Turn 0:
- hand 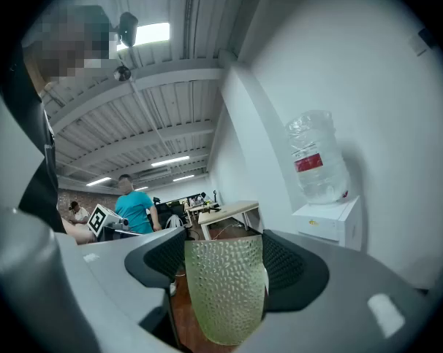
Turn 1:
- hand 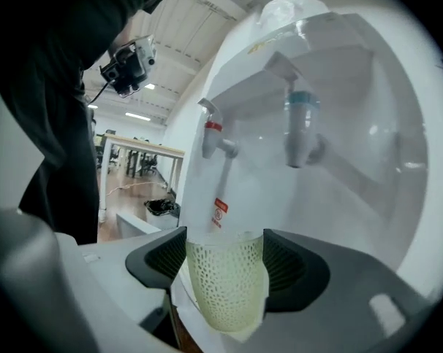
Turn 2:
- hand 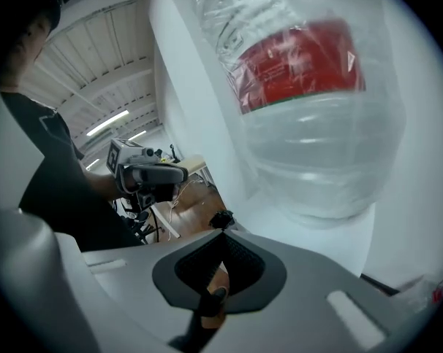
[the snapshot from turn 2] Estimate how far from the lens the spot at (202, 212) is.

1.92 m

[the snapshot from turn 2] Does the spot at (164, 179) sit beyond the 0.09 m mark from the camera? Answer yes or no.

yes

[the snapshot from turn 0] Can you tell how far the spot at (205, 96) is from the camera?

2.06 m

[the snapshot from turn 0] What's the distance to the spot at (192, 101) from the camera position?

2.11 m

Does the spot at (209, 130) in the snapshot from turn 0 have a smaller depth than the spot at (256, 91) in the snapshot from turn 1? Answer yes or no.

no

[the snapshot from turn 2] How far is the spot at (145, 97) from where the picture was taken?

2.81 m

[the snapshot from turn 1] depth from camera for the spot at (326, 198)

0.07 m

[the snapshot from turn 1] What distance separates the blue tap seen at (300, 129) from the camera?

0.05 m

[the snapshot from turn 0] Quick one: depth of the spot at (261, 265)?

0.07 m

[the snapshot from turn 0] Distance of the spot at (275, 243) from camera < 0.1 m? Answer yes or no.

yes

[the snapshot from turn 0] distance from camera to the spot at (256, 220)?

2.08 m

